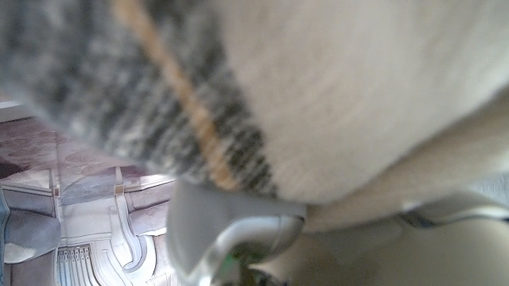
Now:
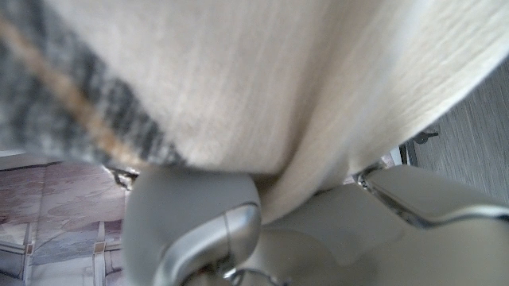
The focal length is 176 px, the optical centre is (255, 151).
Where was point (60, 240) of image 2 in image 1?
[82, 183]
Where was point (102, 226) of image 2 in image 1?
[118, 170]
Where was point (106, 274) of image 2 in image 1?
[129, 212]
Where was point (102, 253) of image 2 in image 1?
[122, 194]
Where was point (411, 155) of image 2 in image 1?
hidden
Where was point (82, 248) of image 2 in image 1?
[103, 190]
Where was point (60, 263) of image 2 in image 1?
[86, 203]
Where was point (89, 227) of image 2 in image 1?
[106, 172]
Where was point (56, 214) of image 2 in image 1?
[73, 161]
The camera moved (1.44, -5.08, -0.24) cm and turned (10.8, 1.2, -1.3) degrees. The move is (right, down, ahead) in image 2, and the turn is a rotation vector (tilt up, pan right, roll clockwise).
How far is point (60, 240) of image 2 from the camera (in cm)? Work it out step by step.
In image 1: (82, 183)
Lens distortion: small, but non-square pixels can throw off triangulation
Depth by eye ≈ 45.8 cm
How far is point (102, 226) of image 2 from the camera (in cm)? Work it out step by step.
In image 1: (118, 170)
Lens distortion: small, but non-square pixels can throw off triangulation
Depth by eye ≈ 46.7 cm
